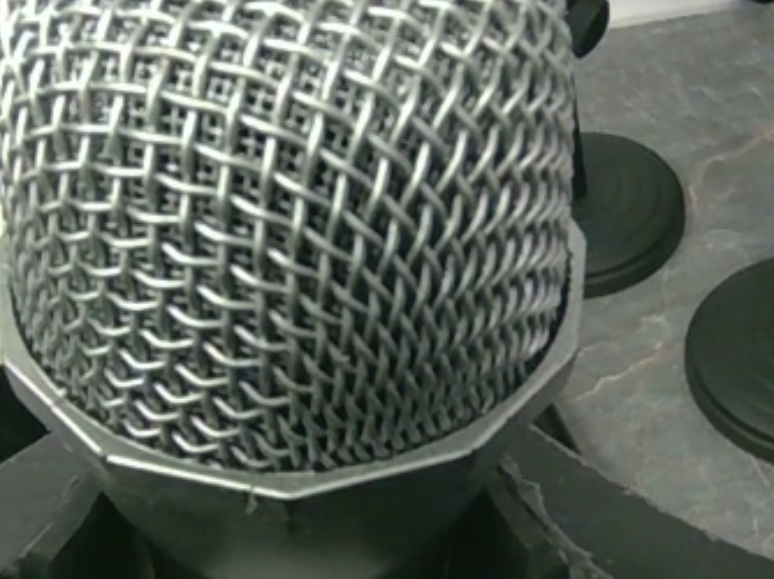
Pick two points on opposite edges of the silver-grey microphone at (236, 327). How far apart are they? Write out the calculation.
Actual size ≈ 4.7 cm
Edge pixels: (3, 334), (575, 317)
Size in pixels = √((575 − 3)² + (334 − 317)²) = 572 px
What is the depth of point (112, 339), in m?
0.07
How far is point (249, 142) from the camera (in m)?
0.07
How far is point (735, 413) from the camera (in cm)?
42.3
